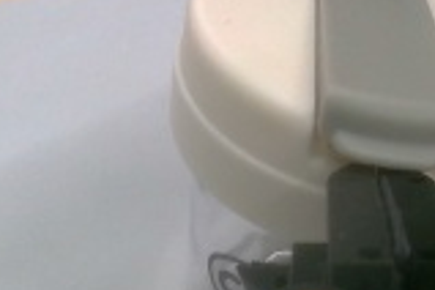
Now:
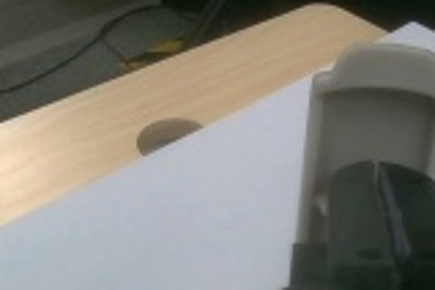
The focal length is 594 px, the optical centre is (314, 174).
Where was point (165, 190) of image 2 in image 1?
out of view
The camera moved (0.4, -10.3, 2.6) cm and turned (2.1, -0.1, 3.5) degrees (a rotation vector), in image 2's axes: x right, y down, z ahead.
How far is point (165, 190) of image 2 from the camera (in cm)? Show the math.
Match in image 1: out of view, so can't triangulate
Depth ≈ 33.2 cm
